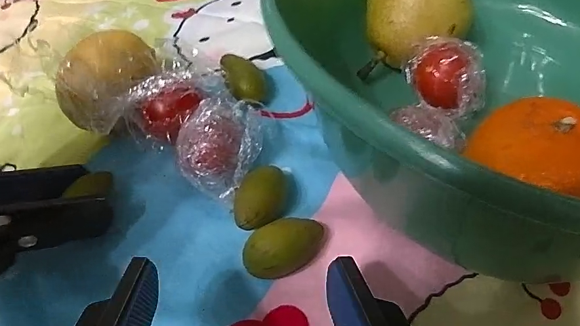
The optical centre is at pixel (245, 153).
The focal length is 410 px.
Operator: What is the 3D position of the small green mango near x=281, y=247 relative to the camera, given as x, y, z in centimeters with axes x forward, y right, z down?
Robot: [13.7, 1.3, 3.0]
